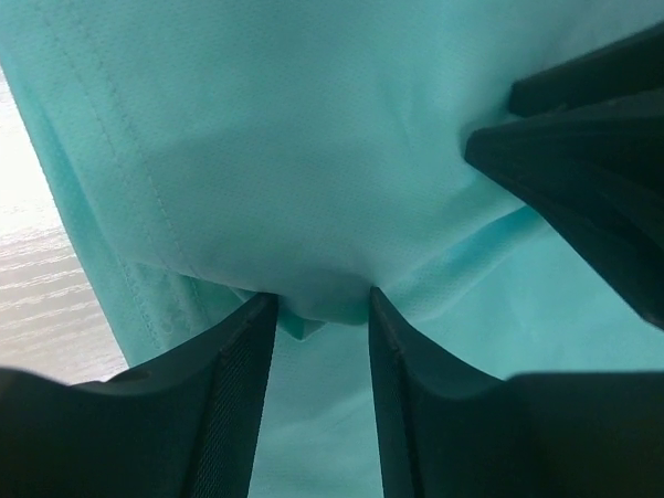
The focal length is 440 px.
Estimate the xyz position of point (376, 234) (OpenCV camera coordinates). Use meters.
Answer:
(0.015, -0.005, 0.151)

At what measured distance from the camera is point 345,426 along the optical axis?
179 mm

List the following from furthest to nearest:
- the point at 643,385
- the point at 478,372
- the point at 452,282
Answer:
the point at 452,282, the point at 478,372, the point at 643,385

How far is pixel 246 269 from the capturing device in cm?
14.0

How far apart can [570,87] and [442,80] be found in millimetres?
42

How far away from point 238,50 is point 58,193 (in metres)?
0.065

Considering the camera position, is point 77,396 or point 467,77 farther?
point 467,77

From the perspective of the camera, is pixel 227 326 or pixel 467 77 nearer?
pixel 227 326

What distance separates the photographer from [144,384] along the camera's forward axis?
68mm

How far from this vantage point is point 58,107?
0.372 ft

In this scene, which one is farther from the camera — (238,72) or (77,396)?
(238,72)

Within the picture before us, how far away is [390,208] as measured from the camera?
0.151 meters

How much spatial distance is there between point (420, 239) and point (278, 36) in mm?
81

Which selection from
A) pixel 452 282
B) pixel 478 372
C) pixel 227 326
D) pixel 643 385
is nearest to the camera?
pixel 643 385

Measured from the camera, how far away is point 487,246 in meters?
0.173

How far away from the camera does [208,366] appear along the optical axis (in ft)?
0.269

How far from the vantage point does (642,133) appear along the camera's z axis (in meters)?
0.095

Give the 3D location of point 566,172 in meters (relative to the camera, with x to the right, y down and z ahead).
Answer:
(0.064, -0.021, 0.118)

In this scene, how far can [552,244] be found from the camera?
0.188 metres

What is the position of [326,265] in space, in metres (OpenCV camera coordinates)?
(-0.002, 0.006, 0.148)

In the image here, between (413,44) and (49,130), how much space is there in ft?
0.363

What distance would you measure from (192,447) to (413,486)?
0.036 meters
